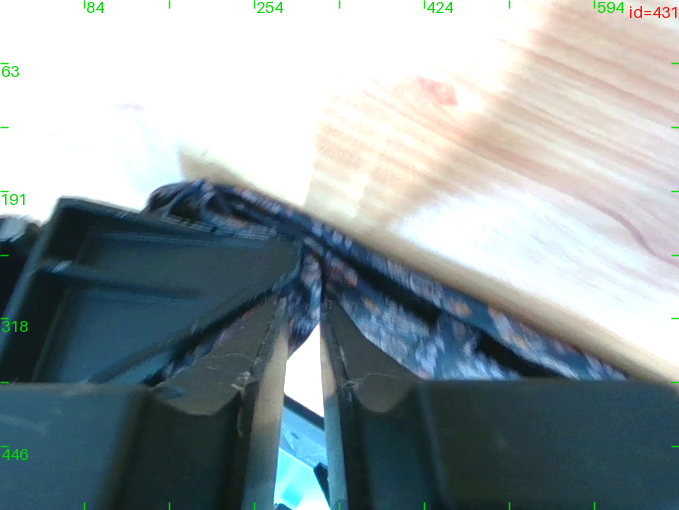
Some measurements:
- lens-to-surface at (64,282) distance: 13 centimetres
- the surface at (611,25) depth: 8 centimetres
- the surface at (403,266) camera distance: 15 centimetres
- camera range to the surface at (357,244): 15 centimetres
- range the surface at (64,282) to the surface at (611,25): 15 centimetres
